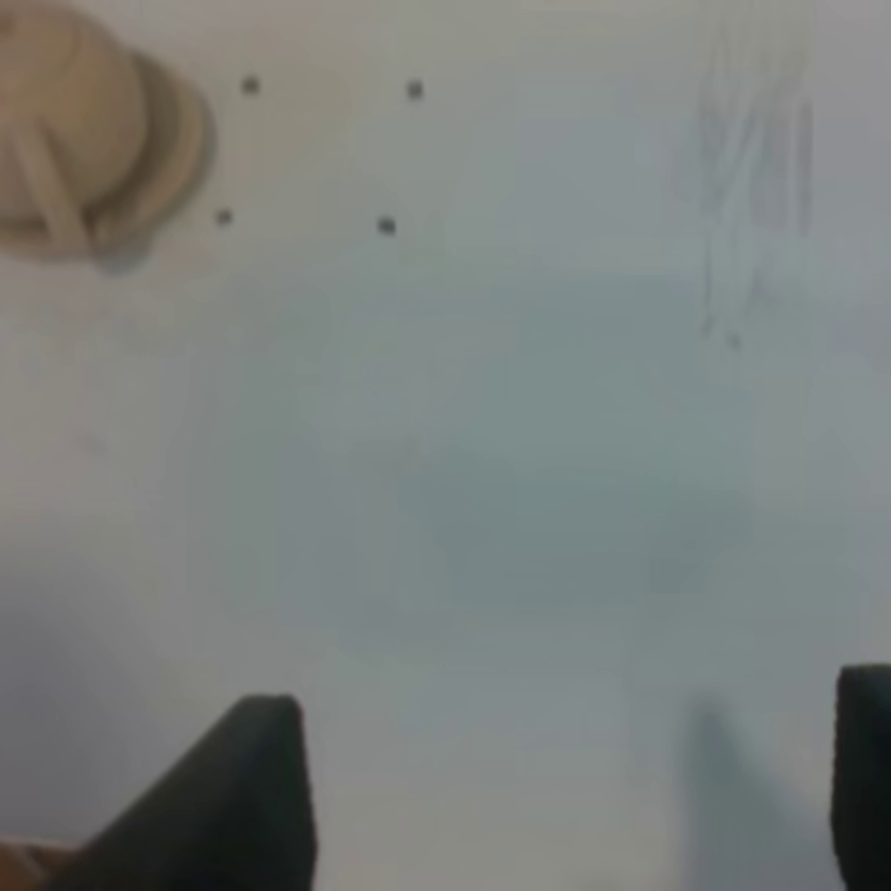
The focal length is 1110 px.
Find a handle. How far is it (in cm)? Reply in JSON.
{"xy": [47, 186], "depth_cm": 41.0}
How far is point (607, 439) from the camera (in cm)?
39.2
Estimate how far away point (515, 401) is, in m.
0.402
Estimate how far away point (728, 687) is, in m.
0.346
